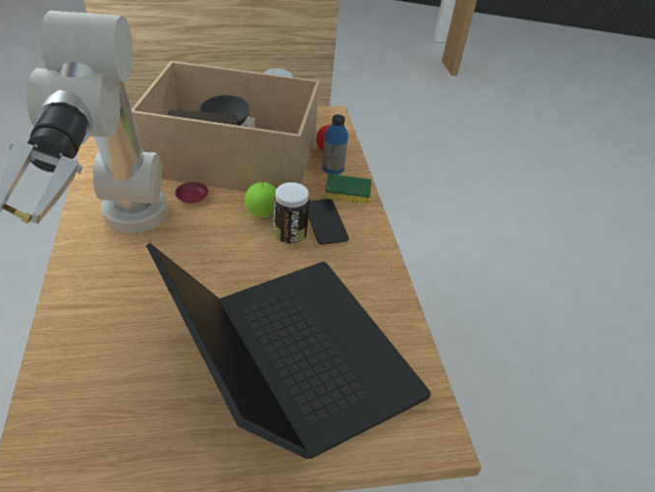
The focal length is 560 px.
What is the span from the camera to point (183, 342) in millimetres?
987

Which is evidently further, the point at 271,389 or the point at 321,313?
the point at 321,313

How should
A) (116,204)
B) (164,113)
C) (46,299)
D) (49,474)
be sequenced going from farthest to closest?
(164,113), (116,204), (46,299), (49,474)

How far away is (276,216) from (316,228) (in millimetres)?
109

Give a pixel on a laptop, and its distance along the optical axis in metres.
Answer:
(295, 356), 0.970 metres

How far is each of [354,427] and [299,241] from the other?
0.44 m

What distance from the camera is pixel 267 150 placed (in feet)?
4.03

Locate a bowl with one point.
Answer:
(191, 192)

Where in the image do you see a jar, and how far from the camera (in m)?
[290,213], 1.132 m

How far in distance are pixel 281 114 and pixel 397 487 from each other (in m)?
1.08

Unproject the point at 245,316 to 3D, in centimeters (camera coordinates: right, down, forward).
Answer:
(-15.1, 12.9, 102.5)

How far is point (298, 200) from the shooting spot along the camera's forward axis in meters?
1.12

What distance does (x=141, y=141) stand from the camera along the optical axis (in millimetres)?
1260

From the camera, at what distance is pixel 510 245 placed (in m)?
2.43

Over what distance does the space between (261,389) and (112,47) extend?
57.2 centimetres

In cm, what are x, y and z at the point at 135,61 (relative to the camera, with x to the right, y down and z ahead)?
(-59.1, -56.7, 171.5)

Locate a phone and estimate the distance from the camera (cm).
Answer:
(327, 222), 124.6 cm

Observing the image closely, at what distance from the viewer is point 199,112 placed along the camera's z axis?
1.32 meters

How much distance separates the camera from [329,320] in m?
1.04

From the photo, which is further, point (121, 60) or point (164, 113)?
point (164, 113)

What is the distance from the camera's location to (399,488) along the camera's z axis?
1617mm
